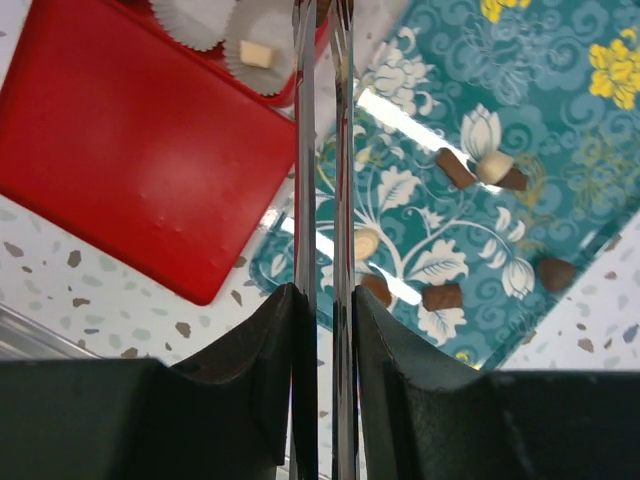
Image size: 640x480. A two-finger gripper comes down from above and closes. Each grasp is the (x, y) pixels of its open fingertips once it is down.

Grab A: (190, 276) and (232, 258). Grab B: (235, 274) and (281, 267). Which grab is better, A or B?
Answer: B

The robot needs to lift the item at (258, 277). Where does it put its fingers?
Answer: [[244, 269], [268, 266]]

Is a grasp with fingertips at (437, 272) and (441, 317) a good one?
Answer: Yes

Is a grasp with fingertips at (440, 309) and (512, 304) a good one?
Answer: No

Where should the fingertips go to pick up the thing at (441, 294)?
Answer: [[438, 275], [442, 313]]

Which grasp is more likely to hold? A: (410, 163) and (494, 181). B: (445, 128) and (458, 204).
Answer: B

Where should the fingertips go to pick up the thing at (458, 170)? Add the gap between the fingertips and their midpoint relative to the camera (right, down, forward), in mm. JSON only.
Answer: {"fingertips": [[444, 124], [460, 207]], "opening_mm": 75, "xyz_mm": [109, -69, 344]}

